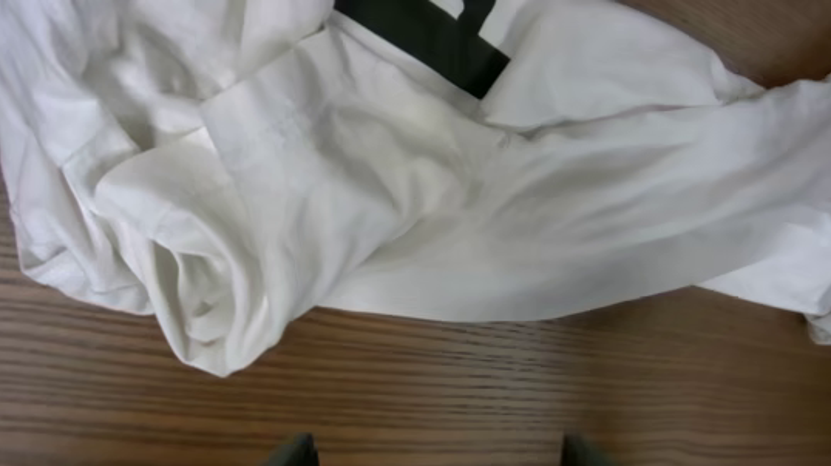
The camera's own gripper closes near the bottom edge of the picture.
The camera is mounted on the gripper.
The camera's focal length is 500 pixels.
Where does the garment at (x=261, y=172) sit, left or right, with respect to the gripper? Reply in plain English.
Relative to the end effector, the garment at (x=261, y=172) falls on the left.

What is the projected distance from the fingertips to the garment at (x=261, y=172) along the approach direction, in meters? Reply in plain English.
The fingertips would come level with the garment at (x=261, y=172) after a forward move of 0.087 meters.

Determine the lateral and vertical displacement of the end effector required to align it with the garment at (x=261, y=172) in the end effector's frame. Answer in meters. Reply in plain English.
The sideways and vertical offset from the gripper's axis to the garment at (x=261, y=172) is 0.057 meters left and 0.033 meters up.

